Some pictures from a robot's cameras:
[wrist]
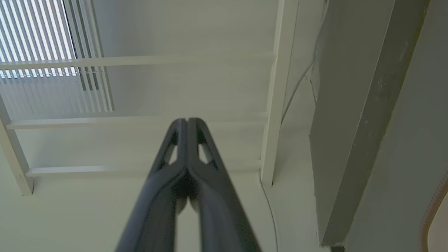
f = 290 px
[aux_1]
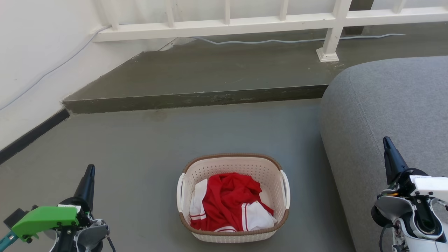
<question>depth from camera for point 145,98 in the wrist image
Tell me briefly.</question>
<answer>About 101.5 centimeters.</answer>
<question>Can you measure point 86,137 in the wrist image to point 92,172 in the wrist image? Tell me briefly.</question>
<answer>roughly 13.6 centimeters</answer>
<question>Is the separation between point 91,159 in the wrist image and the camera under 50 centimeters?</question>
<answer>nope</answer>
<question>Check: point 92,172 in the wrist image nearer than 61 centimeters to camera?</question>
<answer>nope</answer>
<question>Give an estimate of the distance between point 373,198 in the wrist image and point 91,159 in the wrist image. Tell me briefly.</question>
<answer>Somewhere around 88.5 centimeters.</answer>
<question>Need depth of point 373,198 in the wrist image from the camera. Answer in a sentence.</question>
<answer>It's roughly 85.4 centimeters from the lens.</answer>
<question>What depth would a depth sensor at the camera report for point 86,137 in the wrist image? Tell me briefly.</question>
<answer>Estimated at 99.4 centimeters.</answer>
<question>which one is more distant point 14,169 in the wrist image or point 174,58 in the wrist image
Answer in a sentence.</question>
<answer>Point 14,169 in the wrist image is the farther one.</answer>
